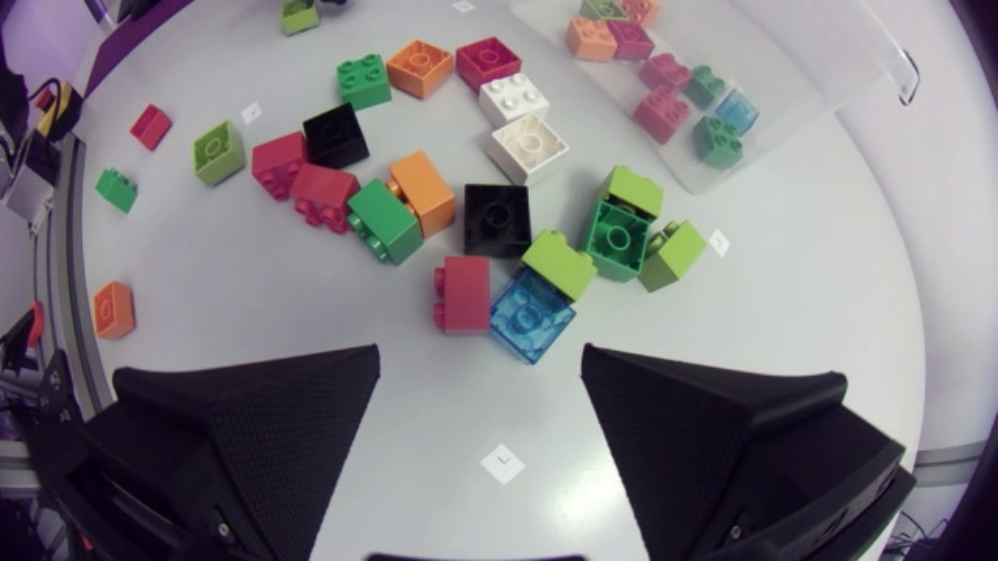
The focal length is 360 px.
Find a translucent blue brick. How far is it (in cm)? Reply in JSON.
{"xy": [532, 314], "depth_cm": 16.2}
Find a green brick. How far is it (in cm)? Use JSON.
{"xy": [220, 156], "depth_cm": 16.7}
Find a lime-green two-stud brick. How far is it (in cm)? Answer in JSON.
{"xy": [677, 243], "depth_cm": 16.5}
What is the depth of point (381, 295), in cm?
17.6
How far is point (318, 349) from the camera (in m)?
0.165
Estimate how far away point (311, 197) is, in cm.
15.6
